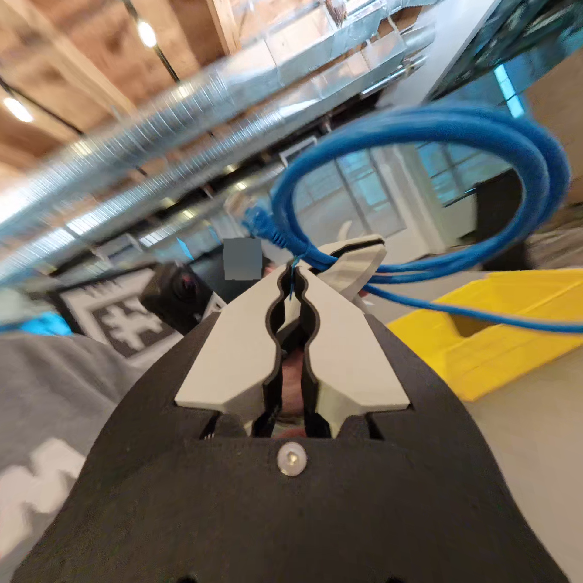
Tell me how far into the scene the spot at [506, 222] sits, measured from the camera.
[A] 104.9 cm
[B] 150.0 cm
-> A
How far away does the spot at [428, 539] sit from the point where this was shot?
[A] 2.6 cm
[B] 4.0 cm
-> B
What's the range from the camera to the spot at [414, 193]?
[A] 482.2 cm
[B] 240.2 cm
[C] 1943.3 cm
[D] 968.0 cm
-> A
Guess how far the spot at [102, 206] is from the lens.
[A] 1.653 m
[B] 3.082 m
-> B
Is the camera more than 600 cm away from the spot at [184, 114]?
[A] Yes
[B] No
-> B
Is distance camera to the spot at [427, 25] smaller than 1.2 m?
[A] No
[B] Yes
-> A
